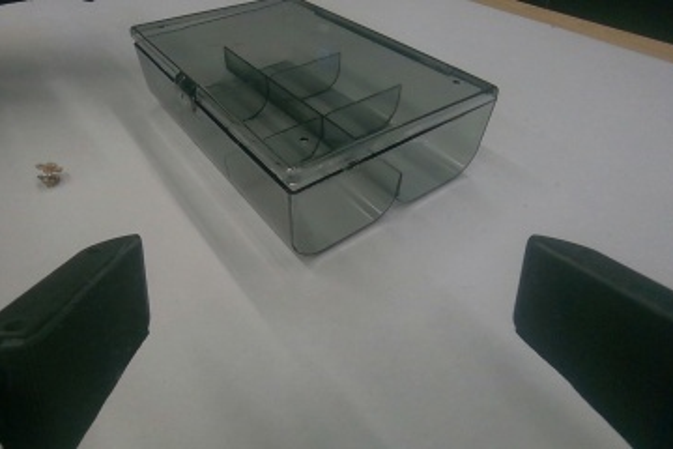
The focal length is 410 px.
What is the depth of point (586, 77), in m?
0.30
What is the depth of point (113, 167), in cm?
24.0
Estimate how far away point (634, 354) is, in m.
0.07
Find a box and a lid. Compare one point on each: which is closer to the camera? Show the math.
Box: at (335, 120), depth: about 23.4 cm
Lid: at (318, 92), depth: about 29.2 cm
Comparison: 23.4 < 29.2
Closer to the camera: box
